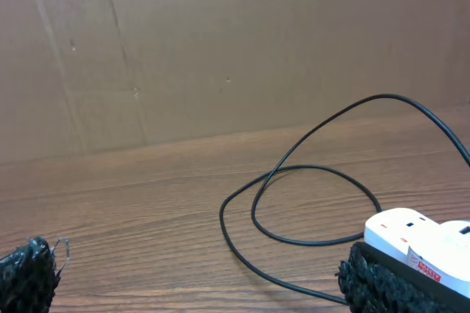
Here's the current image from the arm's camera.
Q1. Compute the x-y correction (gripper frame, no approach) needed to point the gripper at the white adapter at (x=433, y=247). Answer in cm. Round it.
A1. Shift 19 centimeters right and 11 centimeters down.

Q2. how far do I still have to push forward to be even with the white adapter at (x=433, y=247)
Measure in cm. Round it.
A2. 12 centimeters.

